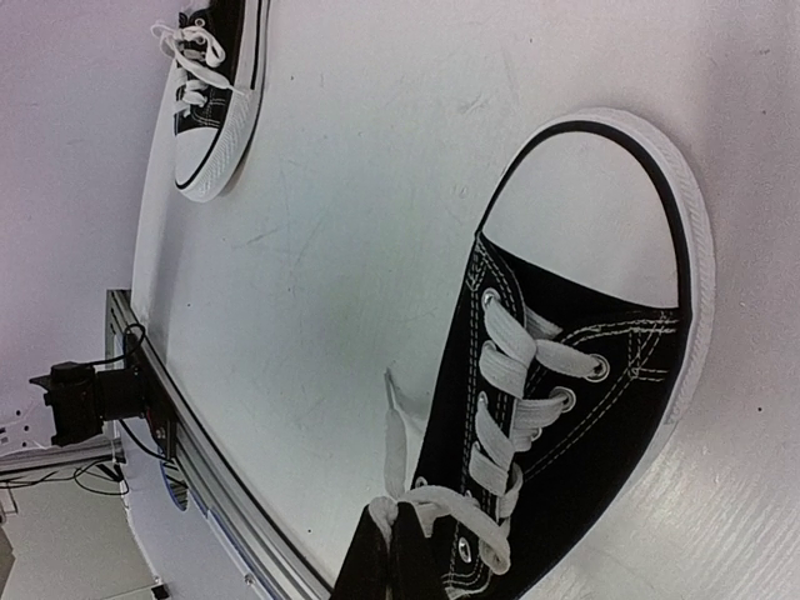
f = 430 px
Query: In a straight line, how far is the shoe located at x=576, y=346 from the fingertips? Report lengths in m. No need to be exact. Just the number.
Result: 0.07
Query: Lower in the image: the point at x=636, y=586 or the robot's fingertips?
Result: the point at x=636, y=586
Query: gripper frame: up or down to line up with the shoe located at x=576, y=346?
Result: up
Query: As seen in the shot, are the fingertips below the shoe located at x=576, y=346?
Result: yes
